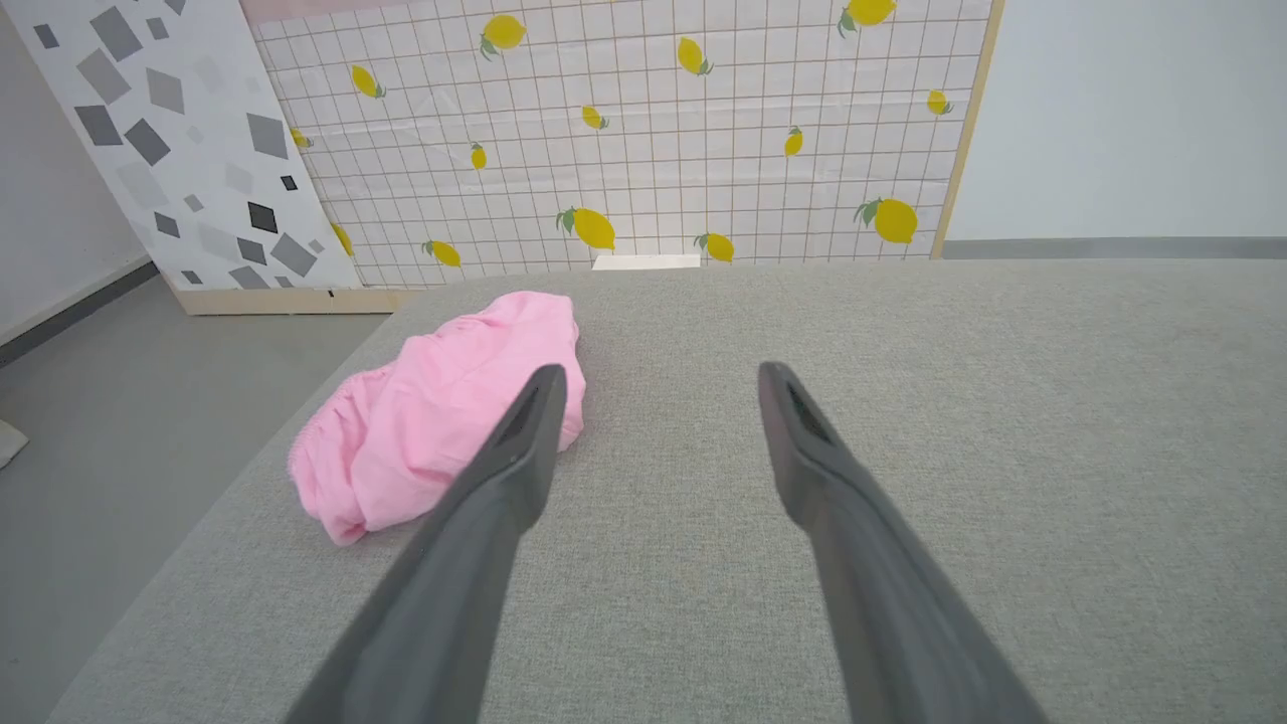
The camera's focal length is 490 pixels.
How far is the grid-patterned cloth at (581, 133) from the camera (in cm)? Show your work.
Physical span ≈ 122.9 cm
Opposite edges: (302, 150), (964, 112)
Apparent span = √((964 − 302)² + (150 − 112)²) = 663 px
Distance from the camera = focal length × physical span ÷ apparent span = 490 × 122.9 ÷ 663 = 90.8 cm
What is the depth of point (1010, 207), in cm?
105.7
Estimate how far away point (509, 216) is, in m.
1.002
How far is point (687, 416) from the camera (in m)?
0.308
